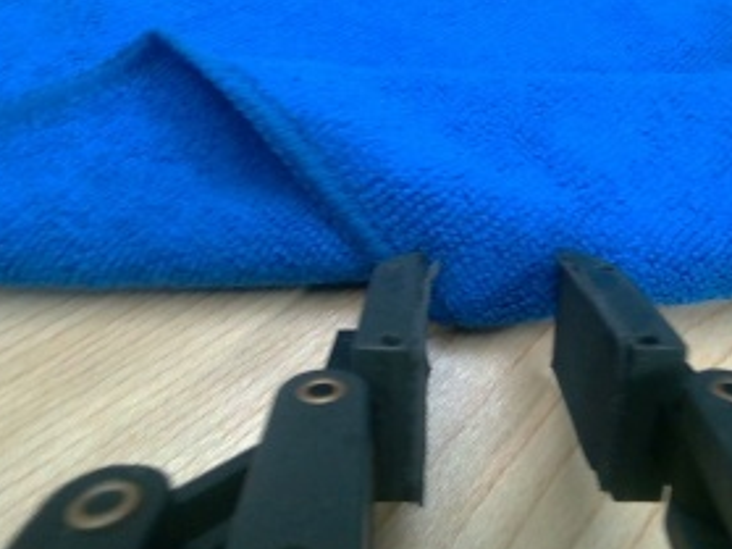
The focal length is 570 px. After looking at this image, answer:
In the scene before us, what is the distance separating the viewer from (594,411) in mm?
76

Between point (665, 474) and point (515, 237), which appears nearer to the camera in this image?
point (665, 474)

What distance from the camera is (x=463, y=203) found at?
0.303 ft

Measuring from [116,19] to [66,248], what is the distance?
76 mm

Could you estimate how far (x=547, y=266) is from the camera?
93 mm

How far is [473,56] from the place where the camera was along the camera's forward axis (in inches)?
6.12

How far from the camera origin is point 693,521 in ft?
0.209

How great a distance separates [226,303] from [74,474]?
0.123 ft

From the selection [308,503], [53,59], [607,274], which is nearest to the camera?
[308,503]

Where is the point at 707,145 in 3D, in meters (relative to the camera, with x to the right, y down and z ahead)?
(0.072, -0.027, 0.111)

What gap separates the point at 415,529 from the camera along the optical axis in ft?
0.313

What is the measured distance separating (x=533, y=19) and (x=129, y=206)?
0.414ft

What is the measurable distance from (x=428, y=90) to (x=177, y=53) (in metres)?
0.048

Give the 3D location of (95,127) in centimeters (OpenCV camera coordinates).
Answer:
(-5.8, -3.2, 12.9)

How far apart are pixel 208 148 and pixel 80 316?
0.040 metres

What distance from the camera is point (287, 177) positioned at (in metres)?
0.101

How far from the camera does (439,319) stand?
10.1cm

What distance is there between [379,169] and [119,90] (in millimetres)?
70

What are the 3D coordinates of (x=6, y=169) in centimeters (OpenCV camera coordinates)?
(-6.9, -2.1, 11.9)

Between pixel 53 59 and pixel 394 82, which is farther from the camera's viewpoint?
pixel 53 59

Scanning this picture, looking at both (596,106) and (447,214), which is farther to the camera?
(596,106)

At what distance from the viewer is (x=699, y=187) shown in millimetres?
108

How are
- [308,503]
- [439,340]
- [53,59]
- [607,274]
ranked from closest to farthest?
[308,503], [607,274], [439,340], [53,59]
